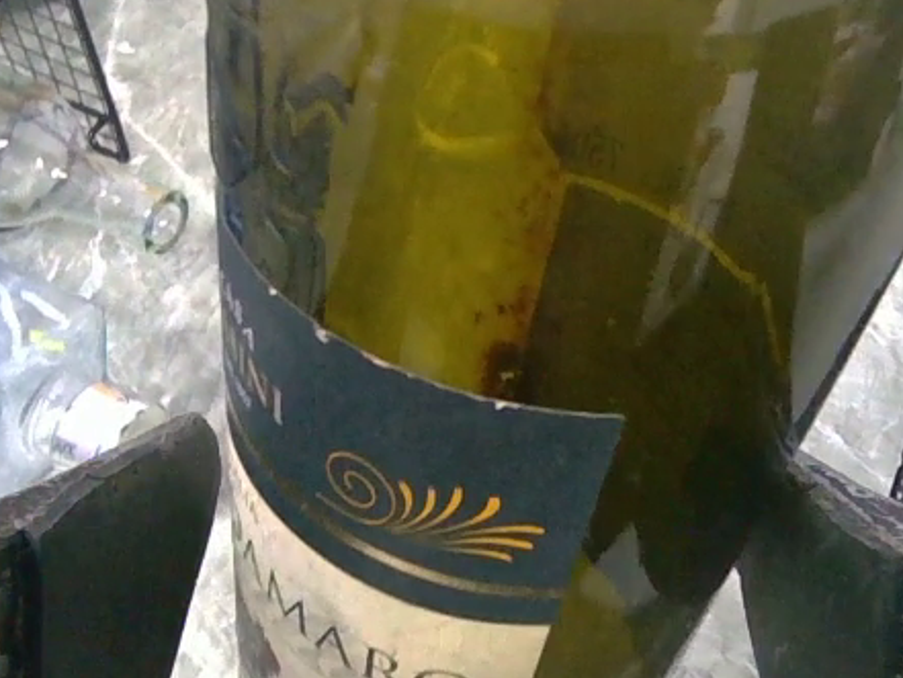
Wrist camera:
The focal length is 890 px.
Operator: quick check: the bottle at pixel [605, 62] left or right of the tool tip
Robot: Right.
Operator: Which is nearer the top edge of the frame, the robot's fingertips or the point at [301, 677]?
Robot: The robot's fingertips.
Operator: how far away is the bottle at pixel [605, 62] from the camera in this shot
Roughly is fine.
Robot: About 7 centimeters.
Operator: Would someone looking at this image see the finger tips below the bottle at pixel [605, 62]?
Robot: Yes.
